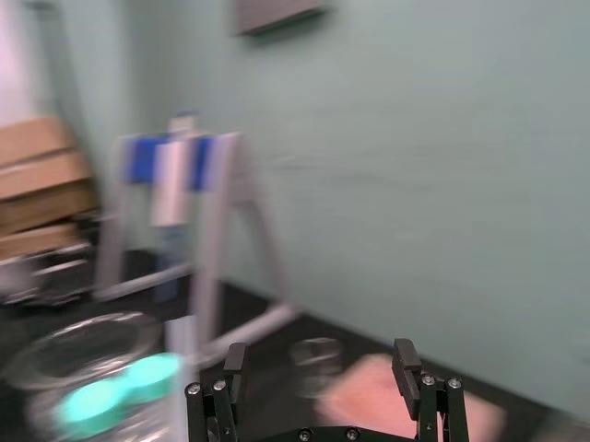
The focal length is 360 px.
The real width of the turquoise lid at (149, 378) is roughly 32 millimetres.
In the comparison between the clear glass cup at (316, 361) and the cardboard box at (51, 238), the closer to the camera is the clear glass cup.
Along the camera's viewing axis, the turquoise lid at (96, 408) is 215 millimetres out.
